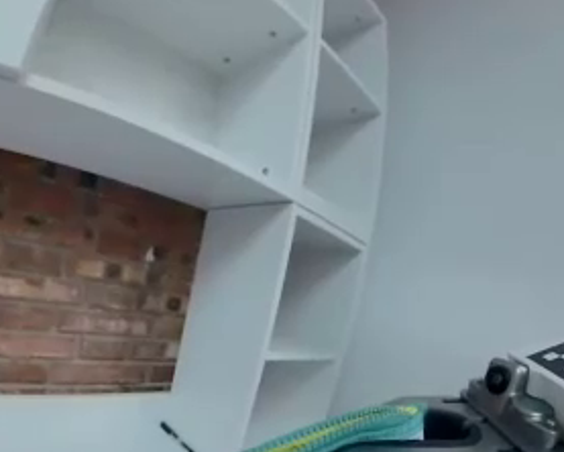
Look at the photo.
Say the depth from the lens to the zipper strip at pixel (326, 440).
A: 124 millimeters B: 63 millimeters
A
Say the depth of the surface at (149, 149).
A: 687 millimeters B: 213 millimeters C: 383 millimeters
C
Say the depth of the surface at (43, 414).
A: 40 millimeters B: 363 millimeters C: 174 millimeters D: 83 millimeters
B
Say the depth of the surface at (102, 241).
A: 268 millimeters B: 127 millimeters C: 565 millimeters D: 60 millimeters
C
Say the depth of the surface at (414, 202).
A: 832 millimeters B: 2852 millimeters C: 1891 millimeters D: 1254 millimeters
A
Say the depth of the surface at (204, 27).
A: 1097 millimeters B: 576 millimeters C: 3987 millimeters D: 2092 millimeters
B
